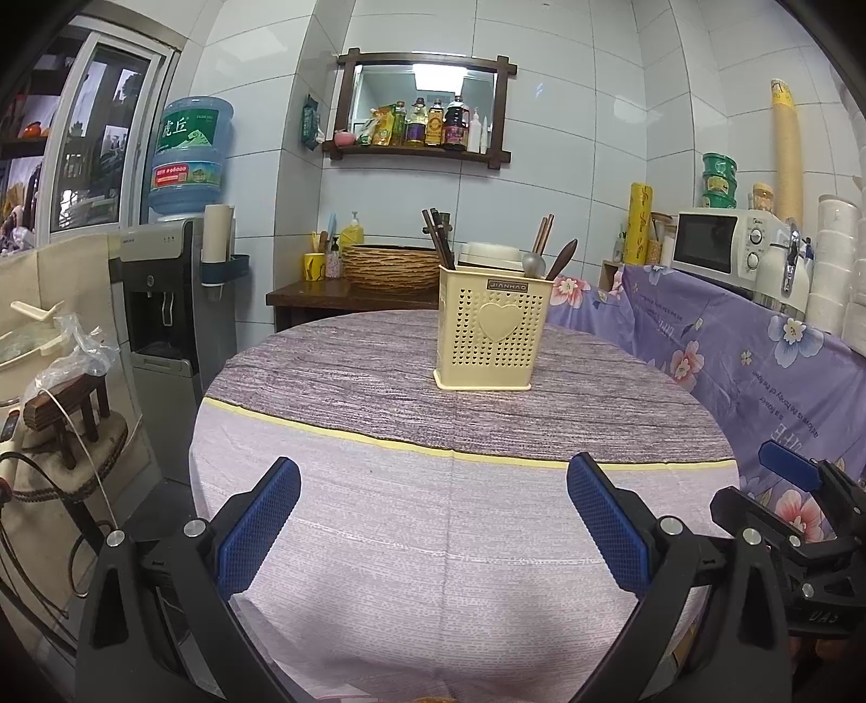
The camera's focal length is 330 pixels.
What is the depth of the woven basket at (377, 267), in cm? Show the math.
Actual span ≈ 13.7 cm
Opposite edges: (389, 290), (391, 245)
Span in the image = √((391 − 389)² + (290 − 245)²) = 45 px
Depth = focal length × actual span ÷ span in the image = 330 × 13.7 ÷ 45 = 100.5 cm
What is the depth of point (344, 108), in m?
1.08
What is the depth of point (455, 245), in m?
1.34
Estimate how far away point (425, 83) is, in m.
1.06
